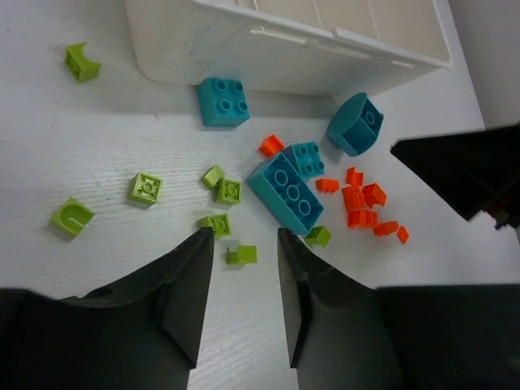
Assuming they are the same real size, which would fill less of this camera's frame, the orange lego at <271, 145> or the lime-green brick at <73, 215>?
the orange lego

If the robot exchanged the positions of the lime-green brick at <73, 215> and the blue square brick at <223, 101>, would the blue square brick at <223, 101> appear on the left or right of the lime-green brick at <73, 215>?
left

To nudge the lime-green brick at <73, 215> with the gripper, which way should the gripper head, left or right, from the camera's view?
left

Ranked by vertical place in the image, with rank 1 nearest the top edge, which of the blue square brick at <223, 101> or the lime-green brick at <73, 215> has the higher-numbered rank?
the lime-green brick

